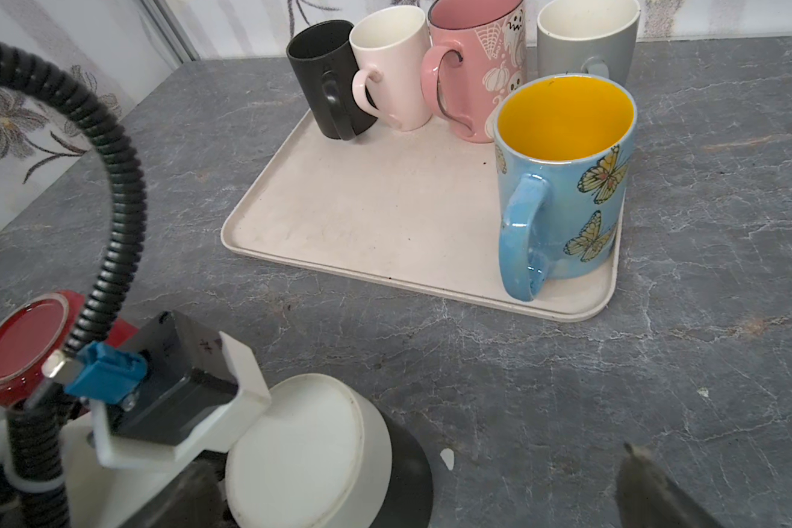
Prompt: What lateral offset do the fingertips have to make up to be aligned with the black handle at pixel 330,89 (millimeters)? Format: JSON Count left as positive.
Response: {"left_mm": 83}

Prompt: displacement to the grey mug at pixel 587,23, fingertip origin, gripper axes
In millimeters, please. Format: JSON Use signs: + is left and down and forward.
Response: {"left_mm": -158, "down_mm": -94, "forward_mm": 350}

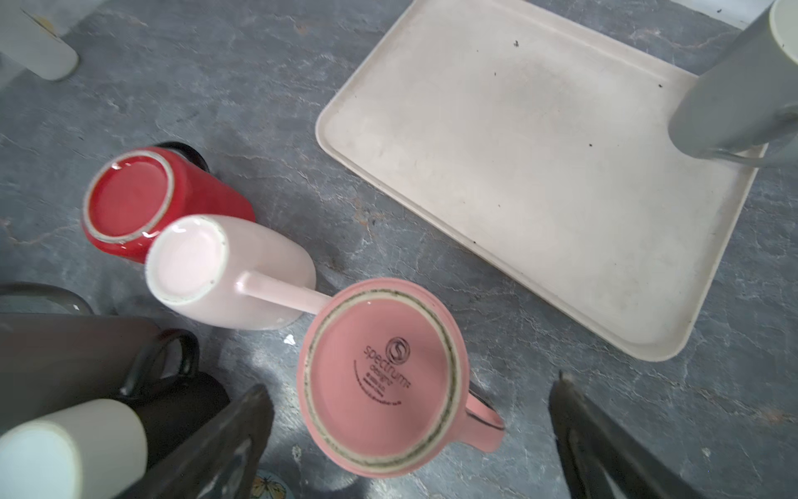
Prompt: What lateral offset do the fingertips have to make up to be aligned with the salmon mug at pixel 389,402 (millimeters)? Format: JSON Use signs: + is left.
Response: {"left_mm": 8}

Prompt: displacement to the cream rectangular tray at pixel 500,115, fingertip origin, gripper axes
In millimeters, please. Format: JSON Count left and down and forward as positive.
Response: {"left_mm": -100, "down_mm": -63, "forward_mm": 260}

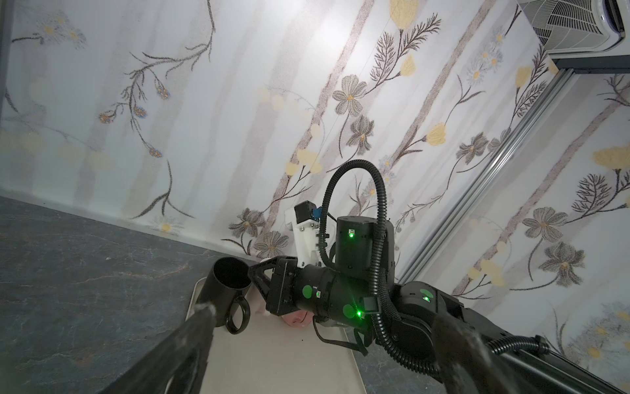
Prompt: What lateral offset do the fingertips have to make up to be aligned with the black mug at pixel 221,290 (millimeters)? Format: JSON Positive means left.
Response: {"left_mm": 187}

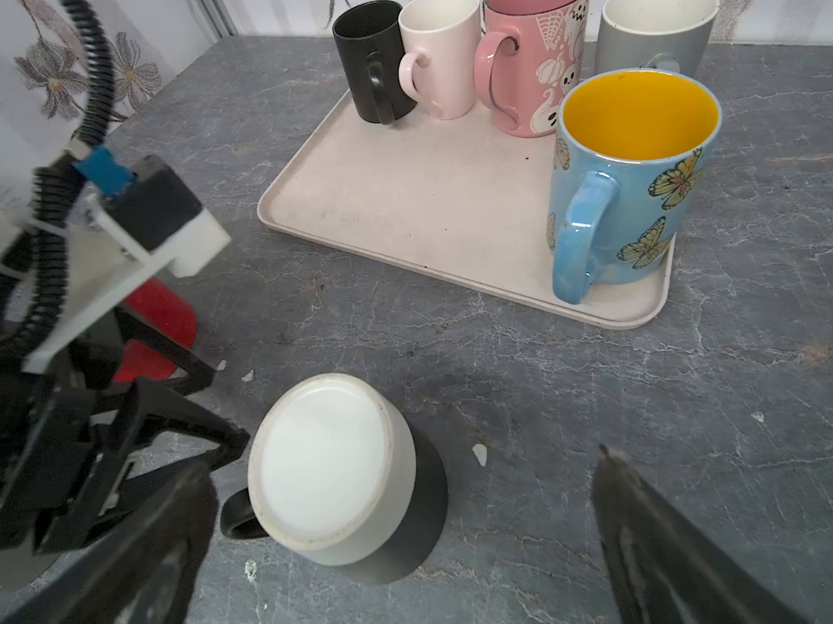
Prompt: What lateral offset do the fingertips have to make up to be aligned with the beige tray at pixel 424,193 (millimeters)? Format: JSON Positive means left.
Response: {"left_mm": -27}

